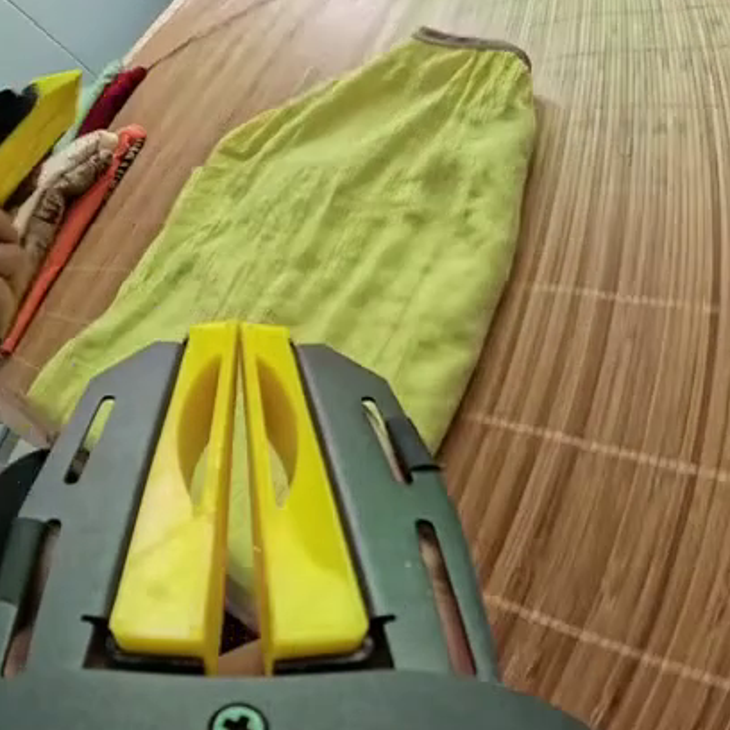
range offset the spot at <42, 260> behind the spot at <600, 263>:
35 cm
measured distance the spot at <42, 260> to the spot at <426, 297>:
59 cm
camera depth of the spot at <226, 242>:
34 cm
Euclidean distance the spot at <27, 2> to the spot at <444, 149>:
213 cm
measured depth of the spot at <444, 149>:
29 cm
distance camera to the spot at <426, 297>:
25 cm
